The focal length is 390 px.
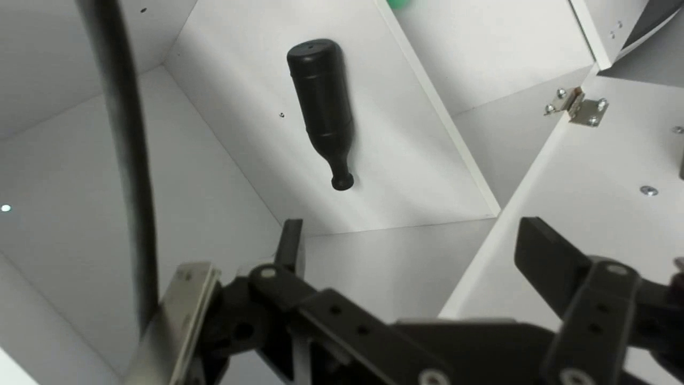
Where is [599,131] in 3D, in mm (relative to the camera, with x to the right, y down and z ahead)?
(211, -50, 321)

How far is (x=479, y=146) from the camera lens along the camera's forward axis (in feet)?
1.276

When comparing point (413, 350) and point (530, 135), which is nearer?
point (413, 350)

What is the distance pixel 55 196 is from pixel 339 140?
0.254 metres

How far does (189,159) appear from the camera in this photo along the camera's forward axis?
417mm

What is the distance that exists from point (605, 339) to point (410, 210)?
0.774 ft

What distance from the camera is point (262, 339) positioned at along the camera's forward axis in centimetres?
11.6

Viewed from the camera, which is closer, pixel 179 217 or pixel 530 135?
pixel 530 135

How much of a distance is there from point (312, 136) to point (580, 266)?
0.206 metres

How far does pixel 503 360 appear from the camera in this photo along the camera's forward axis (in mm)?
84

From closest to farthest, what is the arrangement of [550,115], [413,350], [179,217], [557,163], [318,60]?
[413,350]
[318,60]
[557,163]
[550,115]
[179,217]

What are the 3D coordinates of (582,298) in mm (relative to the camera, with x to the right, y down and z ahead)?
(58, 26, 95)

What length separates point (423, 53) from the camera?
0.484 m

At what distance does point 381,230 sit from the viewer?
362 mm

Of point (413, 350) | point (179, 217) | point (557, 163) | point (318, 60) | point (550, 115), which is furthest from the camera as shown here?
point (179, 217)

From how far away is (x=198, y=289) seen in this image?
0.340 ft

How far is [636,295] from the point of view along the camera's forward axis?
0.351ft

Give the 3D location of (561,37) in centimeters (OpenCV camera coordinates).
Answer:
(21.8, -15.4, 38.8)

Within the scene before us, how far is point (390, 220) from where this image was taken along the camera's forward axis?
34.1cm

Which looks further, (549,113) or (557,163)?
(549,113)

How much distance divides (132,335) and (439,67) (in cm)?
44.0

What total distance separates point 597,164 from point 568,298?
0.214m

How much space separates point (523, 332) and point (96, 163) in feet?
1.262
